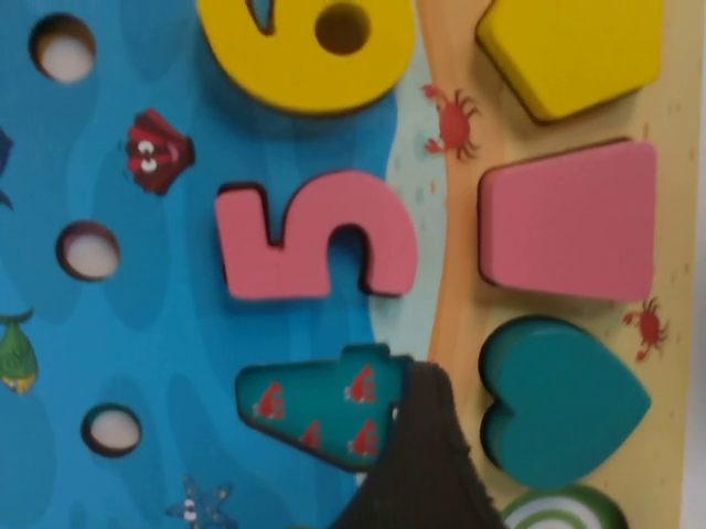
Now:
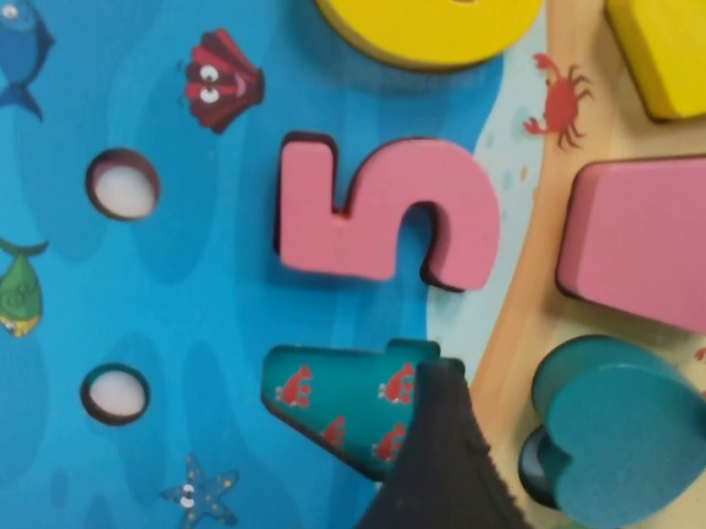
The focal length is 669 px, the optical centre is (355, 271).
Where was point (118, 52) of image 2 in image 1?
[67, 141]
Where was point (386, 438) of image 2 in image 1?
[360, 434]
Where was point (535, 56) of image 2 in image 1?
[423, 88]
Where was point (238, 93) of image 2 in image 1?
[173, 159]
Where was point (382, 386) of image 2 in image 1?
[346, 389]
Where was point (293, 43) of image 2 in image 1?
[213, 109]
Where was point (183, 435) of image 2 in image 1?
[177, 458]
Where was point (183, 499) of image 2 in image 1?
[186, 514]
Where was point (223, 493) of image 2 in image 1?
[220, 503]
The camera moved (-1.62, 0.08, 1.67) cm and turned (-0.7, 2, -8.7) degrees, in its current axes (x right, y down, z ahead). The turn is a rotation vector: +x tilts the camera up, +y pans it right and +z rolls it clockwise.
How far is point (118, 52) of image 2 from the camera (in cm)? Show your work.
Match in image 1: (67, 141)
Lens distortion: small
With the camera's turn undone = (67, 141) rotated by (0.7, -2, 8.7) degrees = (62, 86)
Shift in x = 62 - 118 = -56 px
Pixels from centre = 62 - 355 = -293 px
Depth = (focal length * move right - pixels from centre * move ahead) / shift = (669 * (-1.62) - (-293) * 1.67) / (-56) = (-1083.78 - (-489.31)) / (-56) = -594.47 / (-56) = 10.6 cm
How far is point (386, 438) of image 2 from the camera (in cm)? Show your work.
Match in image 1: (360, 434)
Lens distortion: small
With the camera's turn undone = (360, 434) rotated by (0.7, -2, 8.7) degrees = (313, 423)
Shift in x = 313 - 386 = -73 px
Pixels from centre = 313 - 355 = -42 px
Depth = (focal length * move right - pixels from centre * move ahead) / shift = (669 * (-1.62) - (-42) * 1.67) / (-73) = (-1083.78 - (-70.14)) / (-73) = -1013.64 / (-73) = 13.9 cm
